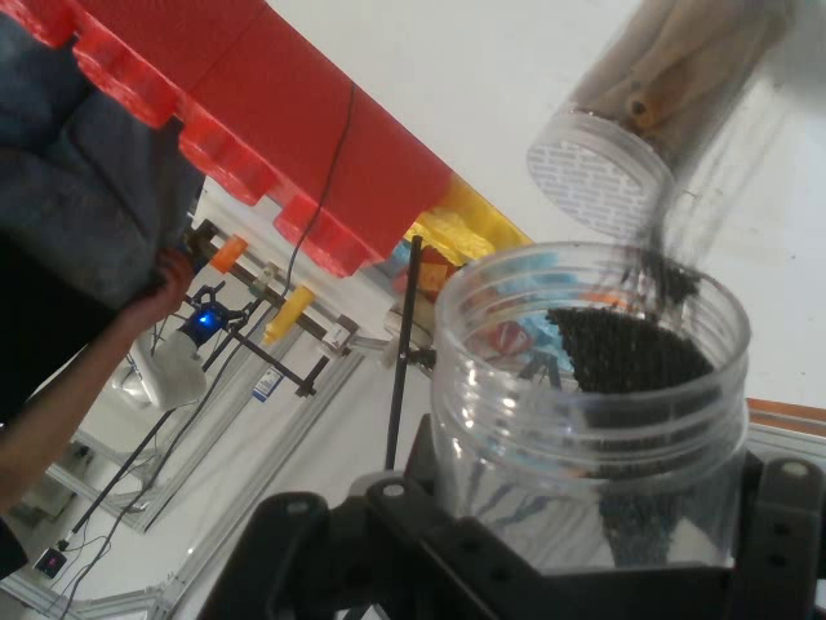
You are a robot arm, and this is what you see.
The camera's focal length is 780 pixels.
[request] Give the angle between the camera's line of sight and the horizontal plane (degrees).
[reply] 11°
